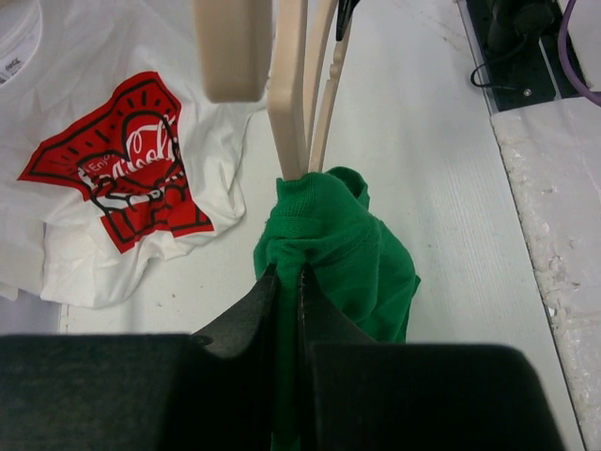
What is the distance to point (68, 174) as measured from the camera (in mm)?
543

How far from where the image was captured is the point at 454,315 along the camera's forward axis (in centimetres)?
45.4

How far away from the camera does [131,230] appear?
1.859 ft

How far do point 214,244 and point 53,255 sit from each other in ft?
0.954

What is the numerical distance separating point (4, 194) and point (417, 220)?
0.557m

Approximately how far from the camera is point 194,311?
1.768 ft

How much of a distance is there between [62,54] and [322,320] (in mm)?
458

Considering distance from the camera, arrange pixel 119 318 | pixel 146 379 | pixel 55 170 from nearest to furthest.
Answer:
pixel 146 379
pixel 55 170
pixel 119 318

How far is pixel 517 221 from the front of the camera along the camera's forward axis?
1.519ft

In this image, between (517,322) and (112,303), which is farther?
(112,303)

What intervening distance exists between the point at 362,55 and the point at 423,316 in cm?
40.9

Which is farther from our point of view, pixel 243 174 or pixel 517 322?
pixel 243 174

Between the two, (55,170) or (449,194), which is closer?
(449,194)

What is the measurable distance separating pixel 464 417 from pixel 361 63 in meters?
0.617

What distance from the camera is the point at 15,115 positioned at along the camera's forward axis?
413 mm

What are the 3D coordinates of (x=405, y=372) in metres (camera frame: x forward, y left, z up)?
(0.035, -0.010, -0.014)

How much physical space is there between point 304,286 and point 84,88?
460mm

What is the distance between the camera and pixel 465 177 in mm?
494

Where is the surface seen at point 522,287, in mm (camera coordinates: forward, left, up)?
(442, -264, -73)

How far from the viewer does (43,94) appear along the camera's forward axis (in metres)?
0.414

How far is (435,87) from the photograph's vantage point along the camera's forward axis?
1.764 feet

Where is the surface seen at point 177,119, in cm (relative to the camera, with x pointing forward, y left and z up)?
(52.7, 18.7, 15.7)

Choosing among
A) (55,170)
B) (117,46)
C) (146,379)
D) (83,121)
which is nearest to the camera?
(146,379)
